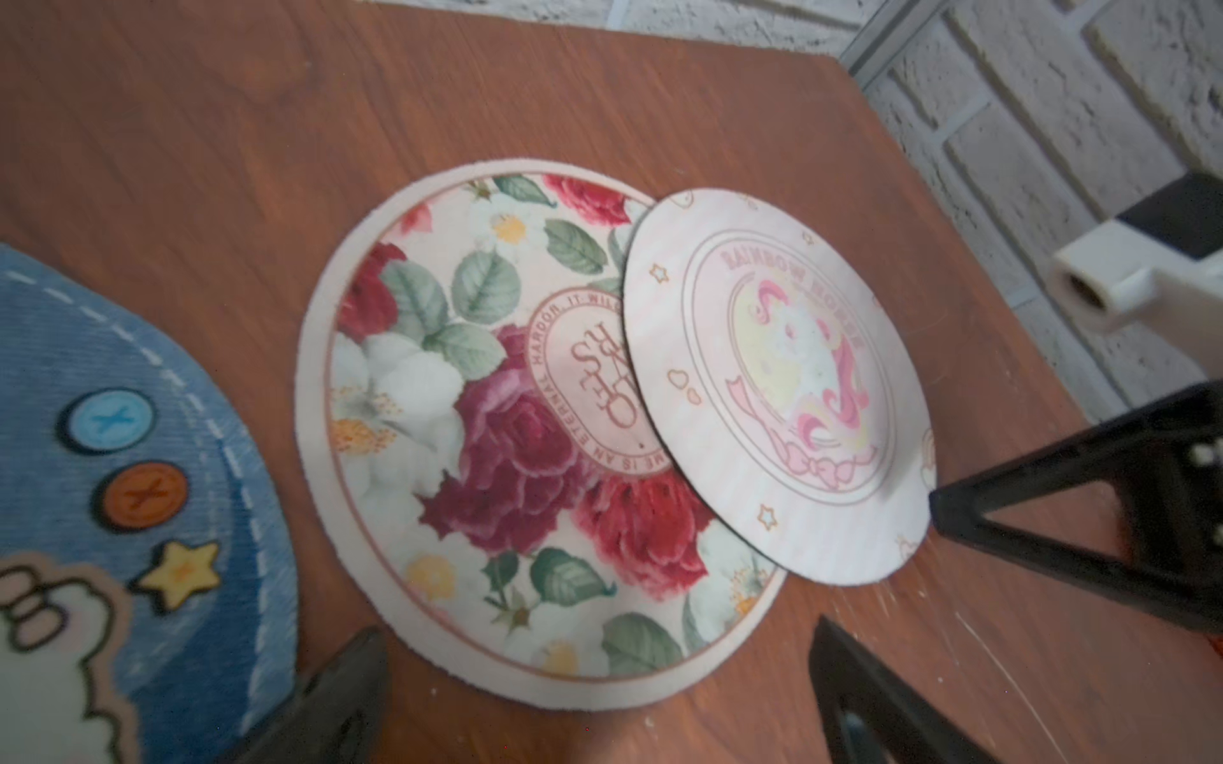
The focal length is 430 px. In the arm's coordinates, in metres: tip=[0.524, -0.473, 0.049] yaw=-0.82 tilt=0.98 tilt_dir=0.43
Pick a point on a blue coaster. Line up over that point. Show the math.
Blue coaster: pixel (150, 574)
Where the gripper would land: (564, 628)
Error right in the picture ≈ -0.090 m
Error up in the picture ≈ 0.011 m
Picture right, in the arm's axes = (cos(yaw), sin(yaw)) = (cos(-0.82), sin(-0.82)) = (0.682, -0.731)
Picture up, in the arm's axes = (-sin(yaw), cos(yaw)) = (0.731, 0.682)
Move = error right × picture right + error up × picture up = -0.090 × (0.682, -0.731) + 0.011 × (0.731, 0.682) = (-0.053, 0.073) m
Goal = tip + move = (0.524, -0.473) + (-0.053, 0.073) = (0.471, -0.400) m
Distance to move = √((-0.053)² + 0.073²) = 0.090 m
Lined up already (within 0.02 m)? 0.090 ≥ 0.02, so no
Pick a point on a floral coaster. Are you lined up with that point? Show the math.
Floral coaster: pixel (529, 542)
Where the gripper would land: (564, 628)
Error right in the picture ≈ -0.011 m
Error up in the picture ≈ 0.021 m
Picture right, in the arm's axes = (cos(yaw), sin(yaw)) = (cos(-0.82), sin(-0.82)) = (0.682, -0.731)
Picture up, in the arm's axes = (-sin(yaw), cos(yaw)) = (0.731, 0.682)
Move = error right × picture right + error up × picture up = -0.011 × (0.682, -0.731) + 0.021 × (0.731, 0.682) = (0.008, 0.022) m
Goal = tip + move = (0.524, -0.473) + (0.008, 0.022) = (0.532, -0.451) m
Distance to move = √(0.008² + 0.022²) = 0.023 m
Lined up (within 0.02 m)? 0.023 ≥ 0.02, so no
